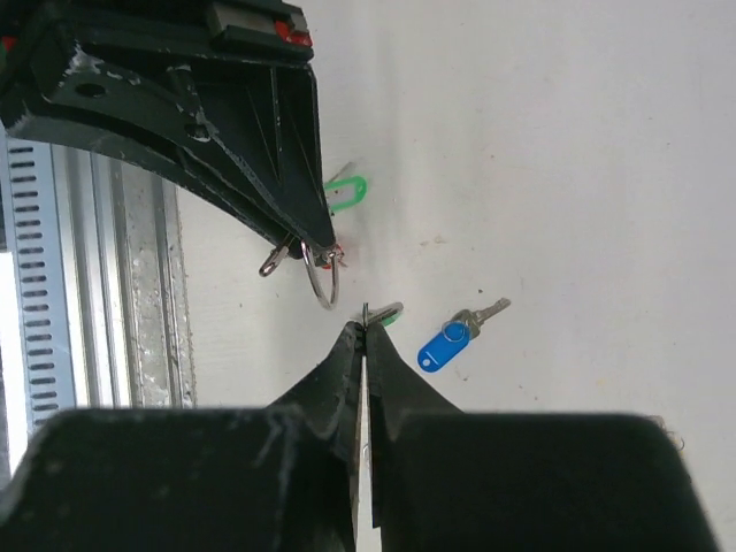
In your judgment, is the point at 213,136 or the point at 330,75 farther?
the point at 330,75

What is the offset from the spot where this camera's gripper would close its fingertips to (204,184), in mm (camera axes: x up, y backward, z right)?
(55, -27, -64)

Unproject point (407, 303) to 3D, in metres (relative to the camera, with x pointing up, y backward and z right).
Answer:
(-0.019, -0.360, 0.030)

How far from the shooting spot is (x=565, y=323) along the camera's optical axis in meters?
0.37

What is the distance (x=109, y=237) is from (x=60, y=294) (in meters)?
0.06

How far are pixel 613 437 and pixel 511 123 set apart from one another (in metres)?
0.38

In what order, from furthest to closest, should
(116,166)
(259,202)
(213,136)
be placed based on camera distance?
(116,166), (259,202), (213,136)

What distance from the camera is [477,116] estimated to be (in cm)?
36.6

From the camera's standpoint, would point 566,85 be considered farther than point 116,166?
Yes

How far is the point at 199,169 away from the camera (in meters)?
0.17

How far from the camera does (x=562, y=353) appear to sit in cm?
37.3

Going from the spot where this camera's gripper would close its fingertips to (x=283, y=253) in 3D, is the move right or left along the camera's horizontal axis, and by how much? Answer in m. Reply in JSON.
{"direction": "left", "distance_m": 0.037}

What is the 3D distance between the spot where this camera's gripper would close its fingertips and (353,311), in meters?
0.21

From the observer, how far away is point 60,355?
13.29 inches

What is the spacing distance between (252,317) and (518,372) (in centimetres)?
22.0

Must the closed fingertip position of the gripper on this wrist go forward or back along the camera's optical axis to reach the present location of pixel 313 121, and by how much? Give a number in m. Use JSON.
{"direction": "forward", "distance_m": 0.046}

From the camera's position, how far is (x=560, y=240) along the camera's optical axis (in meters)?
0.37

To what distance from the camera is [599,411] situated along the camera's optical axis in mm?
376

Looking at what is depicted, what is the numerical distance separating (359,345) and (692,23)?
0.46 metres

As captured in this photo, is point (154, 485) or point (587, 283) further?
point (587, 283)

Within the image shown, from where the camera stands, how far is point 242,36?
154 mm

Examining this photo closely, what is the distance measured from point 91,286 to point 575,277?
0.39 metres

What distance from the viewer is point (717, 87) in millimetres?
386

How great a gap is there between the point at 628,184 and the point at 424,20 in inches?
8.63

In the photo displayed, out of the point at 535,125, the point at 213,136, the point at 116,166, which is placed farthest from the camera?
the point at 535,125

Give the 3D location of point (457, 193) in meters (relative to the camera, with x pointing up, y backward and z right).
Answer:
(0.070, -0.364, 0.071)

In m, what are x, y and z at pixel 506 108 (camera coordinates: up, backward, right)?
(0.141, -0.368, 0.113)
